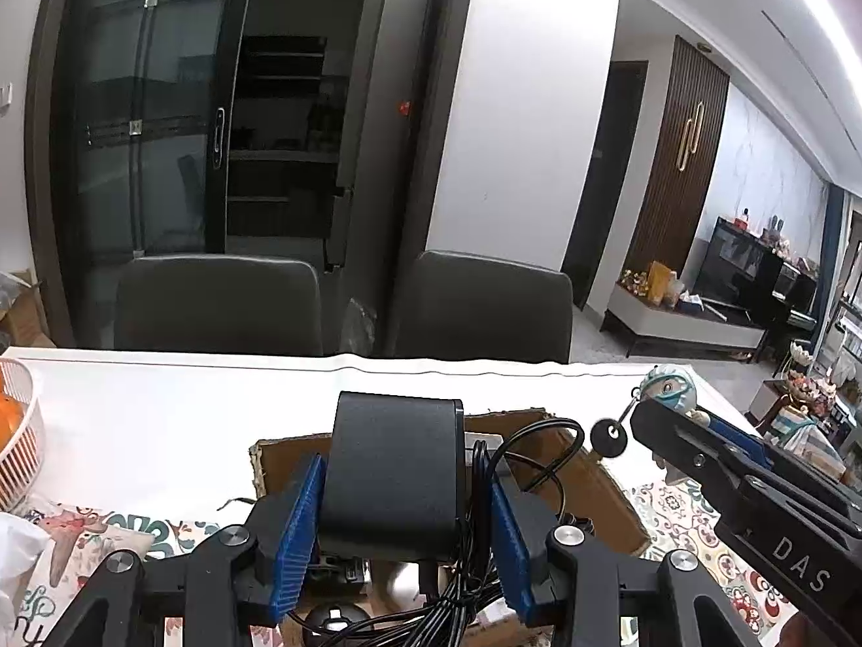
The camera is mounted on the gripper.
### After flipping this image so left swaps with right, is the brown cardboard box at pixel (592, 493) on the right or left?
left

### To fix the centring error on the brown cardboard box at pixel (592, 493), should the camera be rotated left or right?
right

